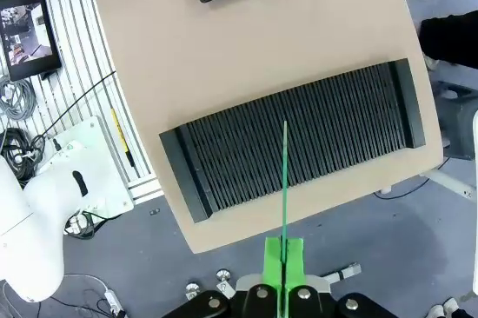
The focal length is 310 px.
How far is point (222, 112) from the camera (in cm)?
54.8
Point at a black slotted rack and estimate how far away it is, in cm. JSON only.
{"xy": [348, 129], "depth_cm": 58.4}
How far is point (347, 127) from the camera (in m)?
0.58
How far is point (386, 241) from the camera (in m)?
1.72
